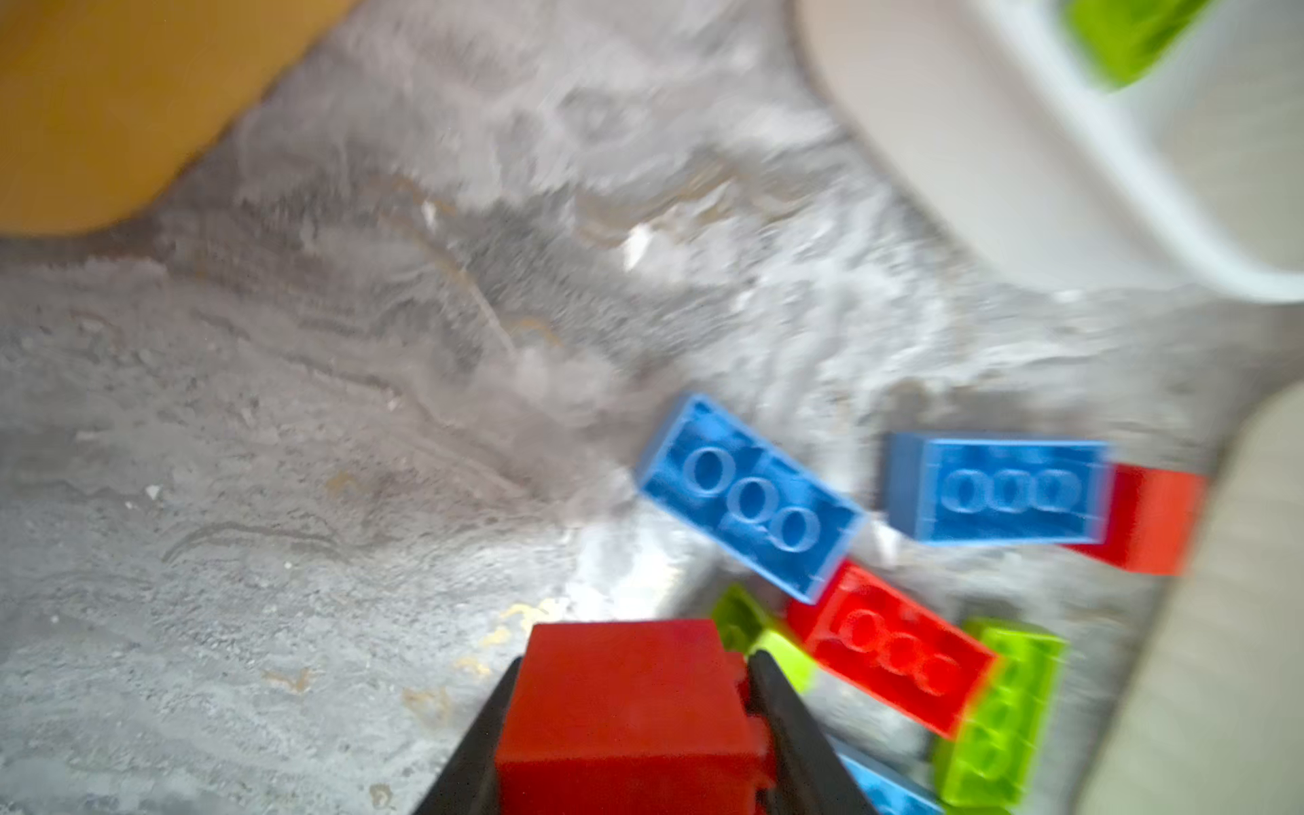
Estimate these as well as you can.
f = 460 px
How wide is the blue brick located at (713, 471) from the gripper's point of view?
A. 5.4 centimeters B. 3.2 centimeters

B

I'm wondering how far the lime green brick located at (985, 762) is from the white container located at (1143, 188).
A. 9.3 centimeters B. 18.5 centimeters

B

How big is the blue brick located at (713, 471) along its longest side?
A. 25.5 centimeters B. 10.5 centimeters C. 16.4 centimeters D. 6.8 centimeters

D

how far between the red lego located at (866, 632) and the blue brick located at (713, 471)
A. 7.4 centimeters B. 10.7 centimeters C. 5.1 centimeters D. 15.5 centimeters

A

